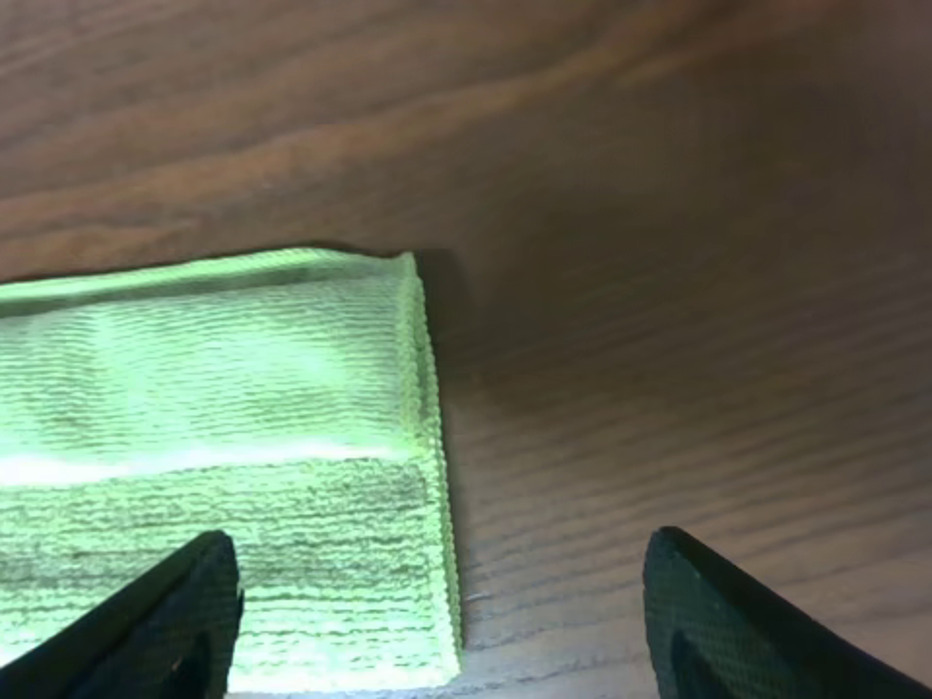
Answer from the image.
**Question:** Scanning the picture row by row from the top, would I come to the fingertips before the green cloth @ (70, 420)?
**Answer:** no

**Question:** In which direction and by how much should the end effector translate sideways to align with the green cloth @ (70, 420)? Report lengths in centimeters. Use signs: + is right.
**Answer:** -11

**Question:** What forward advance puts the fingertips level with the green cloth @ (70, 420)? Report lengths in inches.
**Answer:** 3

